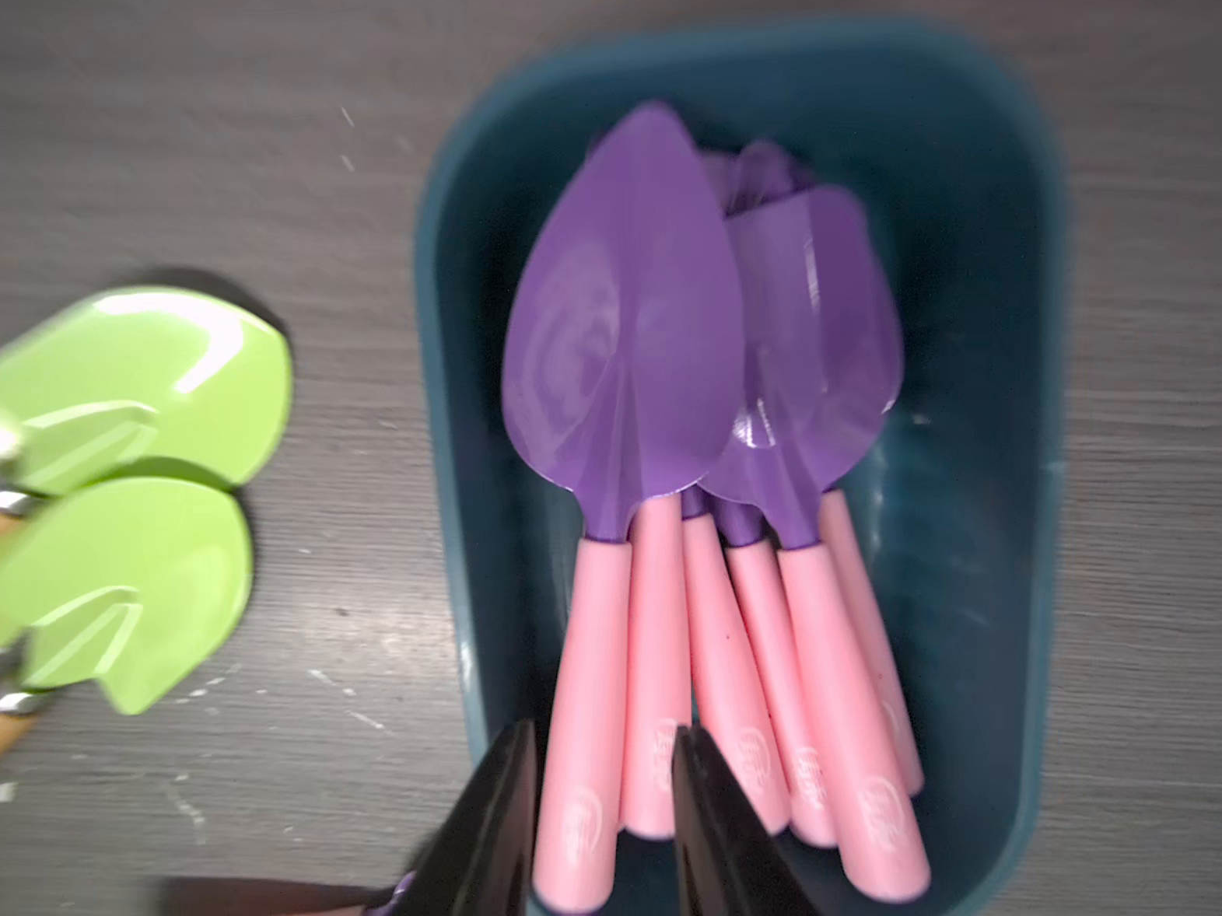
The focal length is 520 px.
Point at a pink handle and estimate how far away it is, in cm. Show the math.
Location: (882, 852)
Edge pixels: (813, 735), (883, 715)
Size in the image = √((883 − 813)² + (735 − 715)²) = 73 px
Real size ≈ 2.2 cm
Depth = focal length × real size / size in the image = 520 × 2.2 / 73 = 15.7 cm
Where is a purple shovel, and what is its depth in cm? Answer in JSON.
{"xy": [622, 369], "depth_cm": 15.3}
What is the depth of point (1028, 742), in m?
0.149
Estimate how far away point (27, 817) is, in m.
0.226
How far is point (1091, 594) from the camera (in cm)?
21.1
